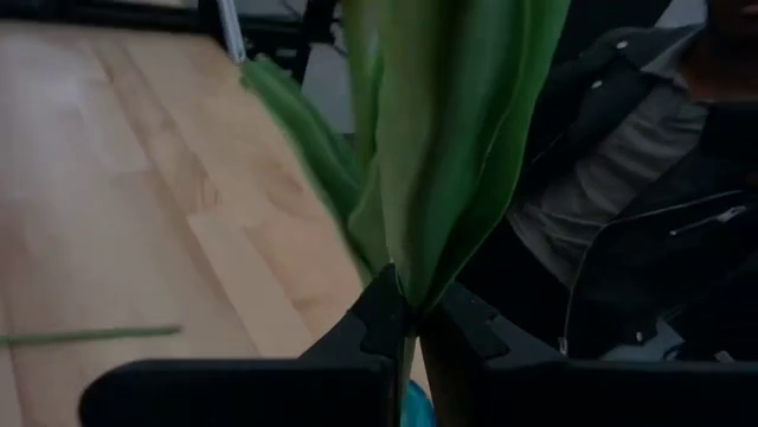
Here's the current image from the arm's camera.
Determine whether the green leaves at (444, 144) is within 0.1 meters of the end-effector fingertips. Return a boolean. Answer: true
